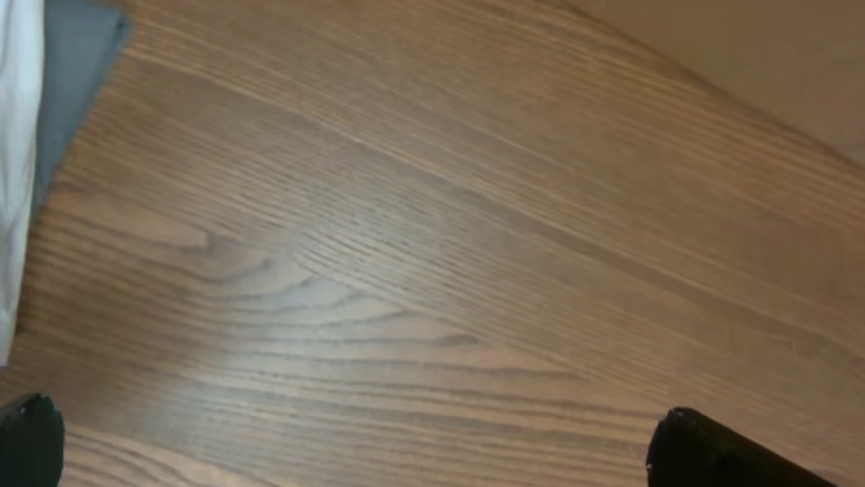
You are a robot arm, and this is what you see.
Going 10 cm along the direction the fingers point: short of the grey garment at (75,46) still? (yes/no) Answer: yes
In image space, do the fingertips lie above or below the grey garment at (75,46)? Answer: In the camera image, the fingertips are below the grey garment at (75,46).
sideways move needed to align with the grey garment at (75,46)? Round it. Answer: 15 cm left, roughly.
